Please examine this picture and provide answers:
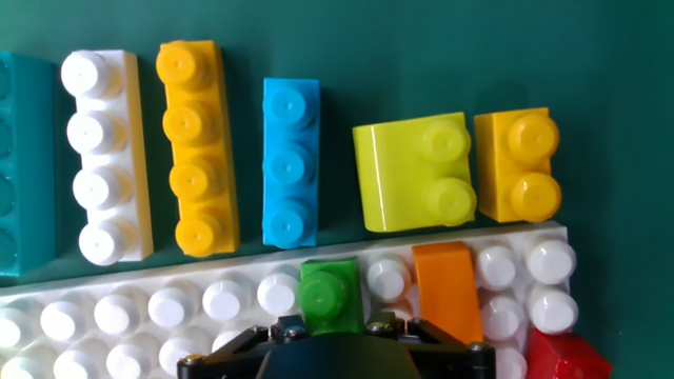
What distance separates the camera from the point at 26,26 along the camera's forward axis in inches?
11.68

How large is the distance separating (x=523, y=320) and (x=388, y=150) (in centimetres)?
13.9

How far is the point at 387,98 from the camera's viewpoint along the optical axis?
30.5 centimetres

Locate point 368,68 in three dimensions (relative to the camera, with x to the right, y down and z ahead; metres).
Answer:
(0.017, -0.081, 0.302)

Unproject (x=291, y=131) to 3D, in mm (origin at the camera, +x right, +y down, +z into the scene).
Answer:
(-27, -36, 259)

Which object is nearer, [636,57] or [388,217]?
[388,217]

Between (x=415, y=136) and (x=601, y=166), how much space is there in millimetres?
137

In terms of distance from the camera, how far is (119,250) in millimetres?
282

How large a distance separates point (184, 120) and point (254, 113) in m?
0.051

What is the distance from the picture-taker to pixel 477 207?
0.313 metres

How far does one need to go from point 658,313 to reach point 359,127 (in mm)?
247

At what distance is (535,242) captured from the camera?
0.292 metres

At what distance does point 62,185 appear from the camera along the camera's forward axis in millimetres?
310

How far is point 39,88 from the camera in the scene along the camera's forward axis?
29.1 centimetres

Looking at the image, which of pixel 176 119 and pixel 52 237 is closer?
pixel 176 119

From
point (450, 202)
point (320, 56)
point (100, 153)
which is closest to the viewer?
point (450, 202)

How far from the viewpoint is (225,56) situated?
30.1 cm

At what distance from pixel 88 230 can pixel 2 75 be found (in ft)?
0.320

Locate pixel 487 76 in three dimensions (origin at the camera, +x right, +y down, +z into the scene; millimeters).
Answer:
(93, -76, 304)

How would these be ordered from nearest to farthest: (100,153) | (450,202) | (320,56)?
(450,202) → (100,153) → (320,56)

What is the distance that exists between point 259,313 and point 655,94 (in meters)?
0.288

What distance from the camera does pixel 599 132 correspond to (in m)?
0.310
